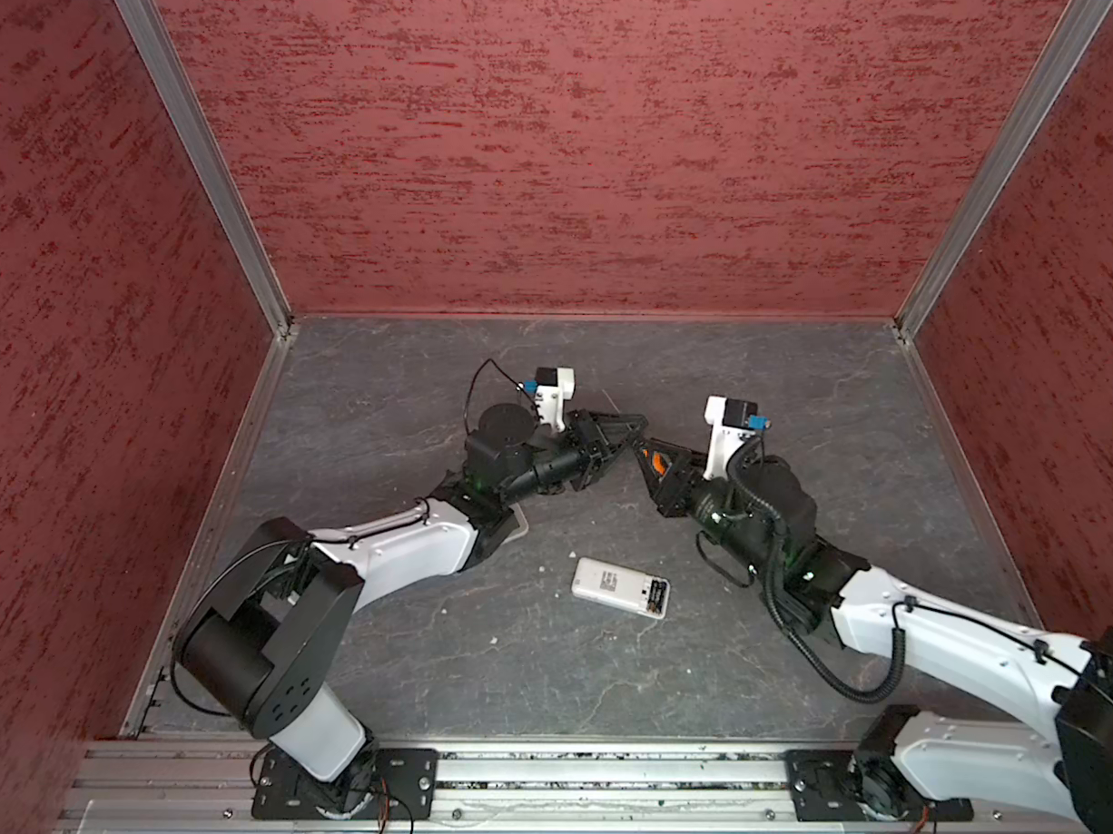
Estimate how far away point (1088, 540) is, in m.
0.850
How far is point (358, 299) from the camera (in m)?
1.241
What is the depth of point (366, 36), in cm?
87.0
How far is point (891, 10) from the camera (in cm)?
85.0
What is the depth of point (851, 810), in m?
0.735
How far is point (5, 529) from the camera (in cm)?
65.5
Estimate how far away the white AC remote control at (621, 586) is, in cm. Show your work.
Real span ≈ 13.3 cm
Edge pixels: (573, 574), (669, 598)
Apparent span = √((669 − 573)² + (598 − 574)²) = 99 px
Focal length ≈ 660 px
Distance = focal length × real span / apparent span = 660 × 13.3 / 99 = 88.7 cm
